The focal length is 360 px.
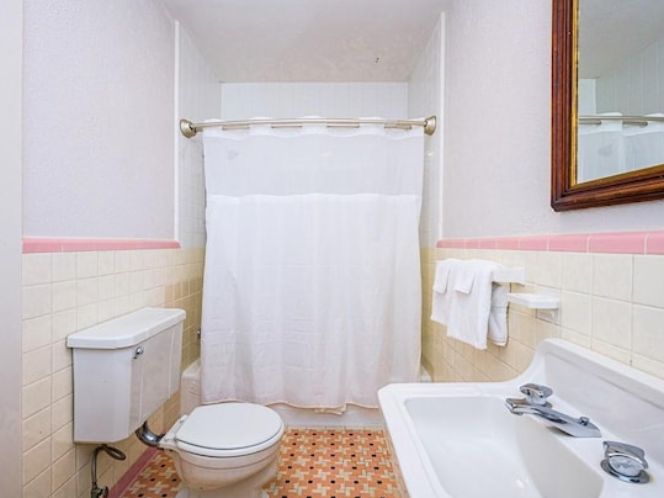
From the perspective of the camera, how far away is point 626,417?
0.65m

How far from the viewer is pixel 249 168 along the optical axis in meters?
1.98

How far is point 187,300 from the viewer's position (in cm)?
210

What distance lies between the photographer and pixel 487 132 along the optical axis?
1.35 metres

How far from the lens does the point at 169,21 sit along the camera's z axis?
1.92 meters

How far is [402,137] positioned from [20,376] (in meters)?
1.85

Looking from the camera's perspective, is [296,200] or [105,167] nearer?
[105,167]

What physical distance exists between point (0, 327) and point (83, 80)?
0.85 m

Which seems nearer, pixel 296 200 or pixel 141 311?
pixel 141 311

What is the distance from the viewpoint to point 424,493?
523 mm

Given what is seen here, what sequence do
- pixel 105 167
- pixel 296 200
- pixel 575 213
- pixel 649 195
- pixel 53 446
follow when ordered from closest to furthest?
1. pixel 649 195
2. pixel 575 213
3. pixel 53 446
4. pixel 105 167
5. pixel 296 200

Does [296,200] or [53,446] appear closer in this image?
[53,446]

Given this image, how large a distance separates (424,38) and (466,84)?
69 cm

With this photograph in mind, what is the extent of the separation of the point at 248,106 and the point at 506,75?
1.92 metres

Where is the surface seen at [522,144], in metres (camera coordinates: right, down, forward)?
(0.60, -0.33, 1.10)

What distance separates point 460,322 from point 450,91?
1.18 metres

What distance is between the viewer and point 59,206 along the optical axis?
1.20 meters

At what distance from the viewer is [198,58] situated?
7.36 feet

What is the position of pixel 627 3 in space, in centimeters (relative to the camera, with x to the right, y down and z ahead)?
(63, -52, 75)

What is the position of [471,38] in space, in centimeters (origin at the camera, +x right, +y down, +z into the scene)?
(59, -89, 151)

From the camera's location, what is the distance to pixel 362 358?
1.97 m

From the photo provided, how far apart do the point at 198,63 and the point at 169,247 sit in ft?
3.88

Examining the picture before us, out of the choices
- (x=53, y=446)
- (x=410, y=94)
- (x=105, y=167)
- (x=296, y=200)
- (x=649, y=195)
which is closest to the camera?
(x=649, y=195)
